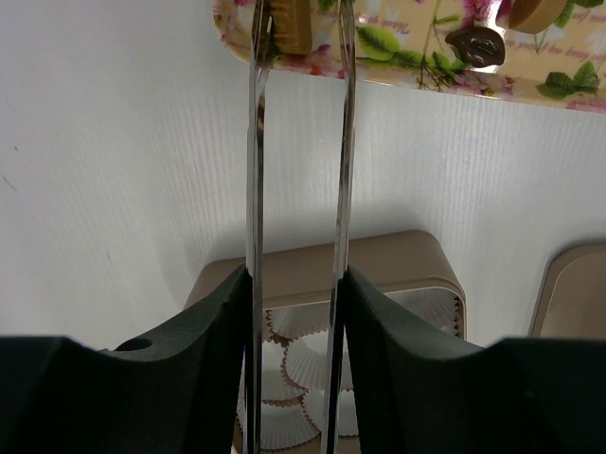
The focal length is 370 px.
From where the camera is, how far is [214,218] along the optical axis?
259 millimetres

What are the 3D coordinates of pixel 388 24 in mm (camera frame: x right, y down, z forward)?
(45, -108, 194)

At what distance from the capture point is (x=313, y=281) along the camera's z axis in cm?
23.1

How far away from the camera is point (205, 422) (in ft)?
0.234

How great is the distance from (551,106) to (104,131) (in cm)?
26.2

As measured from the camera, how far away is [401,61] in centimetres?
20.3

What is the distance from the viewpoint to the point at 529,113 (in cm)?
21.6

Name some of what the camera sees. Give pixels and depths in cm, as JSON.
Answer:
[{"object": "blades", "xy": [347, 104], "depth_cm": 21.6}, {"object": "box wall", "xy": [322, 270], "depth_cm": 23.9}]

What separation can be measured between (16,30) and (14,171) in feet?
0.297

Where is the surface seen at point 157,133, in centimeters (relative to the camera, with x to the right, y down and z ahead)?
(-9.1, -6.0, 23.2)

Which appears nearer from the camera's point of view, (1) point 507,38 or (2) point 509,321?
(1) point 507,38

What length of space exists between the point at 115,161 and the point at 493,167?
0.244 m

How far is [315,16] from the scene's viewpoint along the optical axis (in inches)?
7.65

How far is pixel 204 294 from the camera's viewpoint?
245 mm

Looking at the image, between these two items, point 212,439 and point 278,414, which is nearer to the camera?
point 212,439

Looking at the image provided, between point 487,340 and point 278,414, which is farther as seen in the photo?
point 278,414

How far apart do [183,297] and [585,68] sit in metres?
0.303

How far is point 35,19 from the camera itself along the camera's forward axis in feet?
0.666
